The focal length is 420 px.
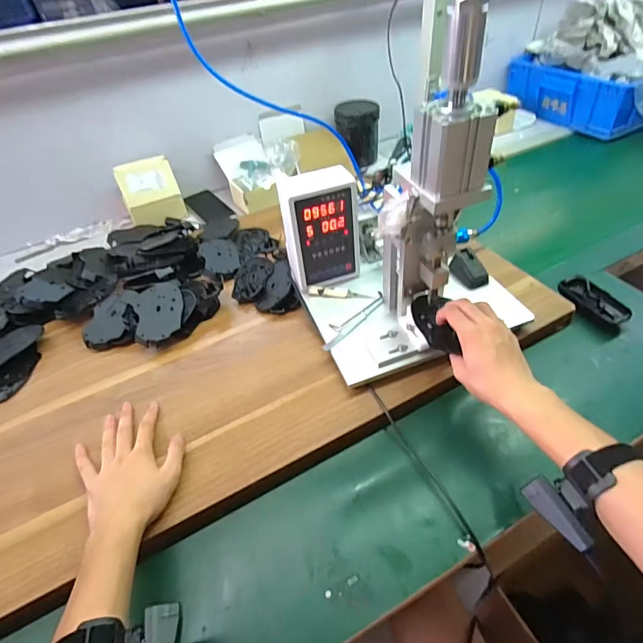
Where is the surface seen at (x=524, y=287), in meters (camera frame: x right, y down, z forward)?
(0.337, -0.057, 0.700)

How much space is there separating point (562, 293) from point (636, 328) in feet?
0.372

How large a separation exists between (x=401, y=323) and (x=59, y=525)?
49.8 centimetres

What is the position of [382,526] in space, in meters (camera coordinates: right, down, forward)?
(0.070, 0.234, 0.491)

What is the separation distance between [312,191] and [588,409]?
48.9cm

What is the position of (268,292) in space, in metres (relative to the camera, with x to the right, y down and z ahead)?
(-0.092, -0.050, 0.731)

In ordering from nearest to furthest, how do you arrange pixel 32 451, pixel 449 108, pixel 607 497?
1. pixel 607 497
2. pixel 449 108
3. pixel 32 451

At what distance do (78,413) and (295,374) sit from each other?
306 mm

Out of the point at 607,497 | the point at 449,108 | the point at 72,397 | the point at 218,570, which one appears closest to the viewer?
the point at 607,497

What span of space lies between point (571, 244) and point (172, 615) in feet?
3.196

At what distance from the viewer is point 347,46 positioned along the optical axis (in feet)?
3.304

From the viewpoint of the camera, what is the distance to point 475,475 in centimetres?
53.8

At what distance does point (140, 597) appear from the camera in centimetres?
47.6

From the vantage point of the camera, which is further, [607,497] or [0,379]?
[0,379]

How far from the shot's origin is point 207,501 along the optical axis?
50.5 cm

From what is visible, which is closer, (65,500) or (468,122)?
(468,122)

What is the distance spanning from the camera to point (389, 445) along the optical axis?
21.85 inches

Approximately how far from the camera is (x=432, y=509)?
500 millimetres

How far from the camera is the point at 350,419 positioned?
0.565m

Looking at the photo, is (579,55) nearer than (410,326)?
No

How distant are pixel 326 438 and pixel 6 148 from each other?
60.16 inches

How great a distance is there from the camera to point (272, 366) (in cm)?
64.7

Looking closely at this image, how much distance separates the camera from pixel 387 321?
0.641 metres
